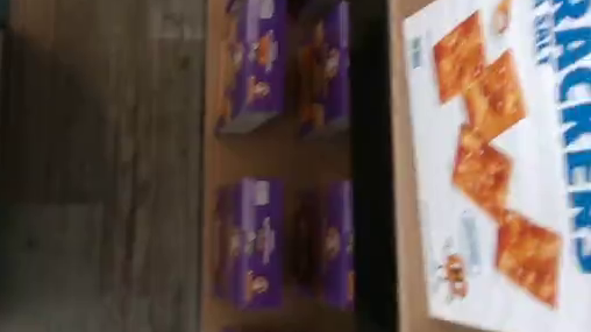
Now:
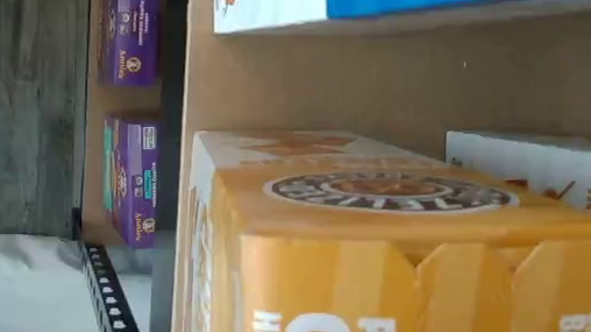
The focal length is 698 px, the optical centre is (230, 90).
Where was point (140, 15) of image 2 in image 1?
[265, 233]
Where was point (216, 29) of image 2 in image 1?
[434, 313]
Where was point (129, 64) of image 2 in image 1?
[256, 284]
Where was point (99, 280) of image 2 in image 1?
out of view
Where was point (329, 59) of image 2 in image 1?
out of view
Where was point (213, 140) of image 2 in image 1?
out of view
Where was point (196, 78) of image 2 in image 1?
out of view
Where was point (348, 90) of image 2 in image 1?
out of view
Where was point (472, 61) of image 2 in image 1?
out of view
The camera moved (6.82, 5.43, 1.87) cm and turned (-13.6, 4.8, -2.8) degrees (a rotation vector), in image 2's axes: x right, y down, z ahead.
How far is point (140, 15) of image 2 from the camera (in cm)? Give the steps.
Match in image 1: (265, 233)
Lens distortion: small
Corrected for the turn = (265, 233) rotated by (13.6, -4.8, 2.8) degrees = (203, 65)
Shift in x = 203 - 140 = 63 px
Pixels from centre = 203 - 230 = -27 px
Depth = (focal length × move right - pixels from centre × move ahead) / shift = (698 × 6.82 - (-27) × 1.87) / 63 = (4760.36 - (-50.49)) / 63 = 4810.85 / 63 = 76.4 cm
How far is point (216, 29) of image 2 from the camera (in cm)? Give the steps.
Match in image 1: (434, 313)
Lens distortion: small
Corrected for the turn = (434, 313) rotated by (13.6, -4.8, 2.8) degrees = (357, 145)
Shift in x = 357 - 216 = 141 px
Pixels from centre = 357 - 230 = 127 px
Depth = (focal length × move right - pixels from centre × move ahead) / shift = (698 × 6.82 - 127 × 1.87) / 141 = (4760.36 - 237.49) / 141 = 4522.87 / 141 = 32.1 cm
